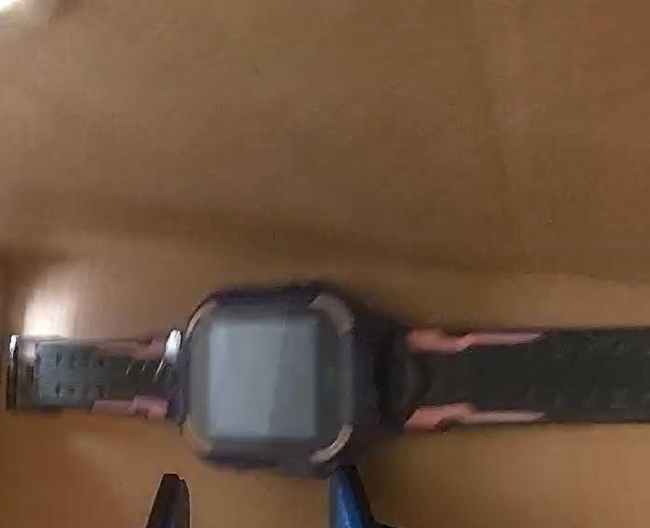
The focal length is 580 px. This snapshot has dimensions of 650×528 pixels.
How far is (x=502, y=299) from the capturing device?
13.5 centimetres

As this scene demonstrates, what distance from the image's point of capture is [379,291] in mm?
144

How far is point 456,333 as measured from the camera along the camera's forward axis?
0.439 ft

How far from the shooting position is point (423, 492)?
132 mm

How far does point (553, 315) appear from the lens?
13.0 centimetres

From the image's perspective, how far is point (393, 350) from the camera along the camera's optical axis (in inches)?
5.21

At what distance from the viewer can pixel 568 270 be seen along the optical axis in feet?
0.422

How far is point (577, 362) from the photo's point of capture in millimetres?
122

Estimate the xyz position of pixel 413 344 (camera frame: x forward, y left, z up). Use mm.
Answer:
(133, -21, -18)

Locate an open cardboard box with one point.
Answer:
[450, 105]
